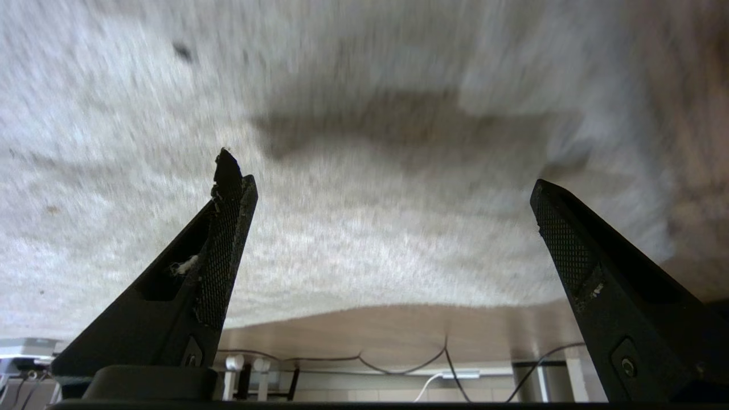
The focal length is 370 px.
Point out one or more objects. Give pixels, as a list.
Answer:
- rug [353, 244]

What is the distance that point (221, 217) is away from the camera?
0.338ft

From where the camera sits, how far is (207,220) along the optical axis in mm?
101
